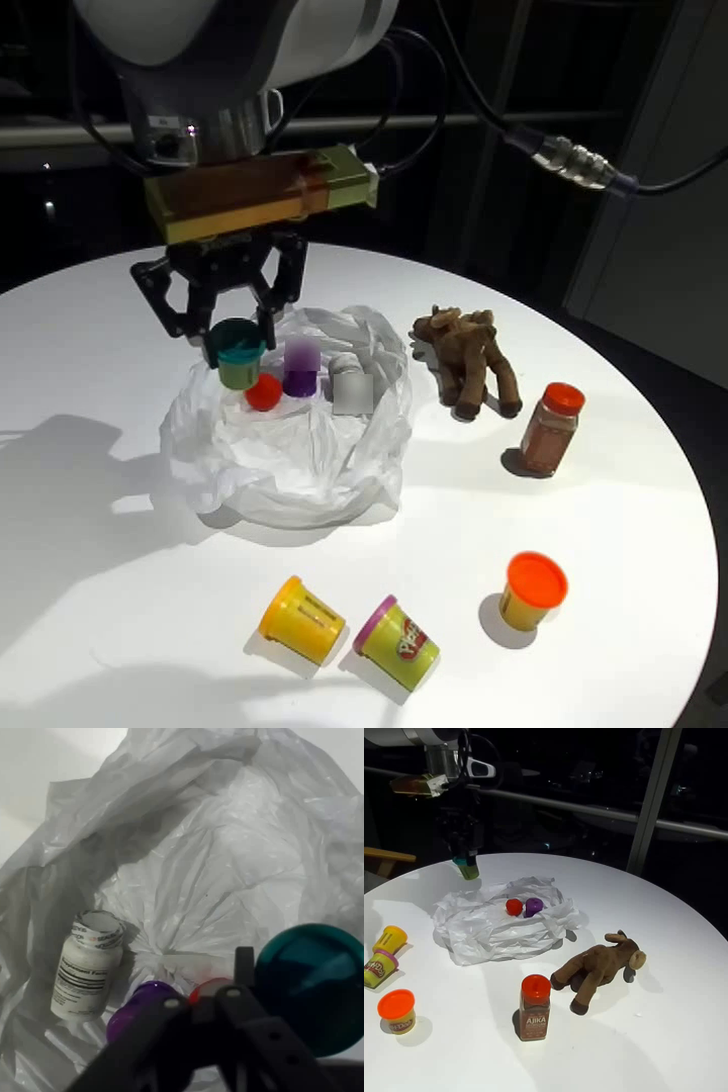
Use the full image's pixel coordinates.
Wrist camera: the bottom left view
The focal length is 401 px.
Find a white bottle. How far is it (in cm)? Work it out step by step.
Position in the image: (83, 974)
Edges: (69, 1020), (105, 911)
Size in pixels = sqrt((105 - 69)^2 + (1020 - 911)^2) = 115 px
Physical size ≈ 9.1 cm
Distance from the camera = focal length * physical size / size in pixels = 401 * 9.1 / 115 = 31.7 cm
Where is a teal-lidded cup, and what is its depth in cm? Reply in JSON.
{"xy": [317, 979], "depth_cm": 15.8}
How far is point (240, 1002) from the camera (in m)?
0.119
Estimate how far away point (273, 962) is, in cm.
16.1
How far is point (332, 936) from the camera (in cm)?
15.9
